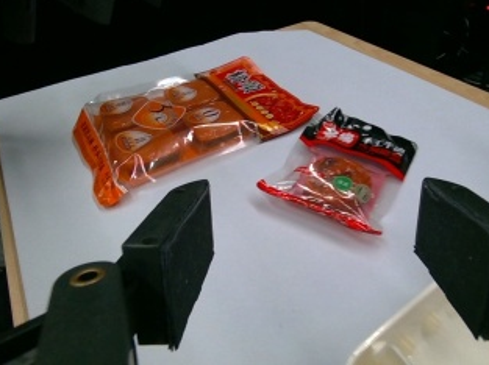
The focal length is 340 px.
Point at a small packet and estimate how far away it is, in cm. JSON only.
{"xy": [349, 156], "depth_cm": 33.6}
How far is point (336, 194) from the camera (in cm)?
29.4
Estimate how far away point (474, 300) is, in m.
0.074
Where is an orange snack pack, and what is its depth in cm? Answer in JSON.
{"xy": [147, 130], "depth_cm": 36.8}
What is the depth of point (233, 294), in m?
0.249
